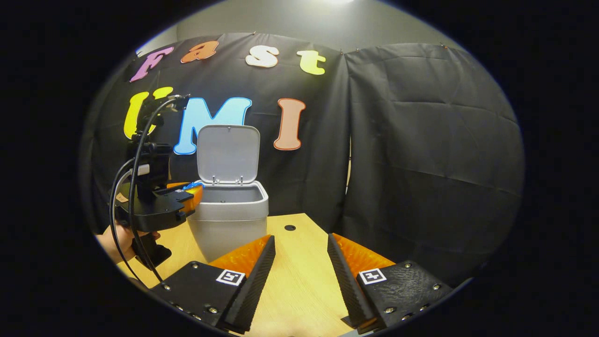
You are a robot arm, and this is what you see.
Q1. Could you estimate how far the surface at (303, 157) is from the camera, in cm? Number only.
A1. 84.0

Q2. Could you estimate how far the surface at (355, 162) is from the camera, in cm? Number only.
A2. 78.4

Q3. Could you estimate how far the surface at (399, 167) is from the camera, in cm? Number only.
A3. 55.3

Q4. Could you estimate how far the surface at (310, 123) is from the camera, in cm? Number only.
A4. 79.9

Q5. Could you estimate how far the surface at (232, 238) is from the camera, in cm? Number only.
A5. 27.1

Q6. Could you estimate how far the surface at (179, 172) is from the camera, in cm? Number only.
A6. 52.4

